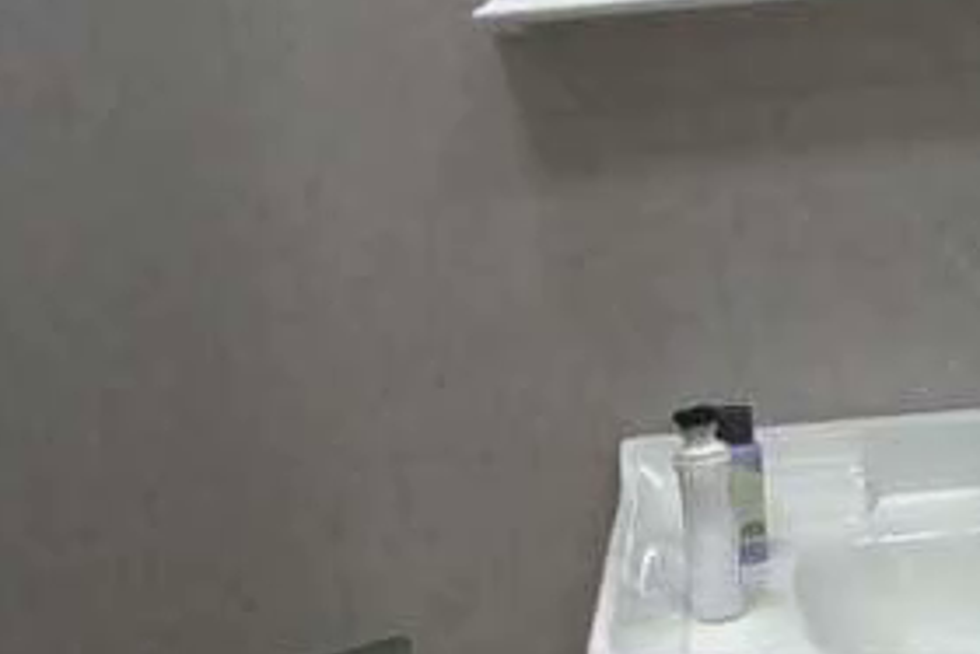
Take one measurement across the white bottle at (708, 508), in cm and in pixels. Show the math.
Actual size ~ 14.6 cm
Edge pixels: (700, 407), (717, 620)
Size in pixels = sqrt((717 - 700)**2 + (620 - 407)**2) = 214 px
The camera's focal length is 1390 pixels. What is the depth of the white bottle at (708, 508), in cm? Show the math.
Depth = focal length * actual size / size in pixels = 1390 * 14.6 / 214 = 94.8 cm
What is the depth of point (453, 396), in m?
1.225
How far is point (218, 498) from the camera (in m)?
1.249
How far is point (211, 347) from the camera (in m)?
1.225
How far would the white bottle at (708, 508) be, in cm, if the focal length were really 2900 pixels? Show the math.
Depth = focal length * actual size / size in pixels = 2900 * 14.6 / 214 = 197.9 cm
